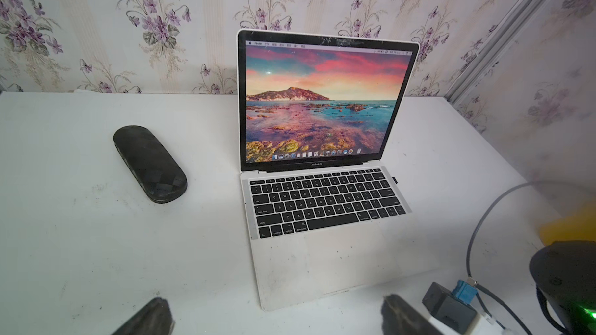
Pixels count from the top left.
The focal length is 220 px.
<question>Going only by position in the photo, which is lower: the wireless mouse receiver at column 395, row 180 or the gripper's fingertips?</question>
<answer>The gripper's fingertips are lower in the photo.</answer>
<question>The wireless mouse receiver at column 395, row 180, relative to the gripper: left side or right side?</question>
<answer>The wireless mouse receiver at column 395, row 180? right.</answer>
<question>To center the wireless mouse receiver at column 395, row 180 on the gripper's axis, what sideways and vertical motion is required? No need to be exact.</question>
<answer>You'd move 241 millimetres right and 117 millimetres down.</answer>
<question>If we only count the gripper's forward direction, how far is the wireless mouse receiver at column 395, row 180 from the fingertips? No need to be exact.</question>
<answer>Still 343 millimetres.</answer>
